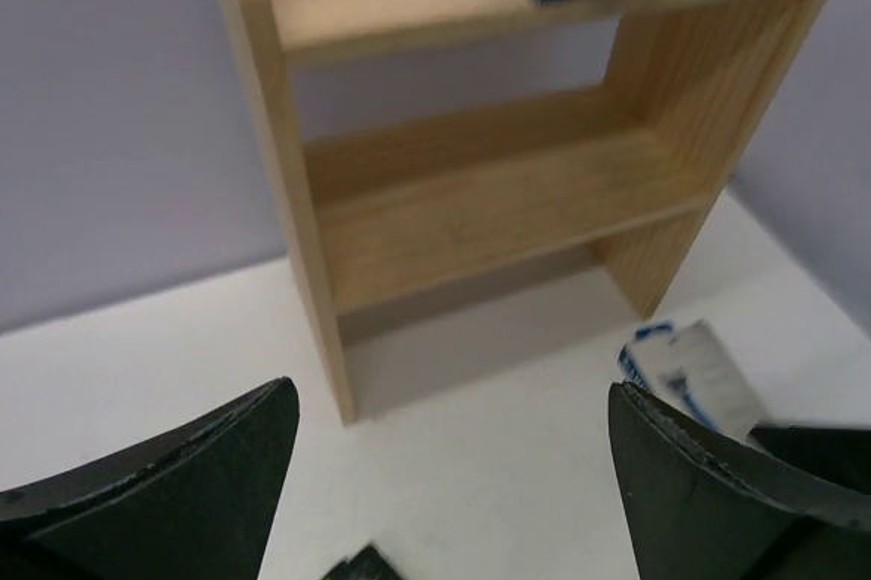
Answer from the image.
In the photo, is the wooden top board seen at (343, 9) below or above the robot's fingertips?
above
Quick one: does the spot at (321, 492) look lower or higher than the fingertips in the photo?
lower
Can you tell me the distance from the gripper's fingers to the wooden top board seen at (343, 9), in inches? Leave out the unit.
9.8
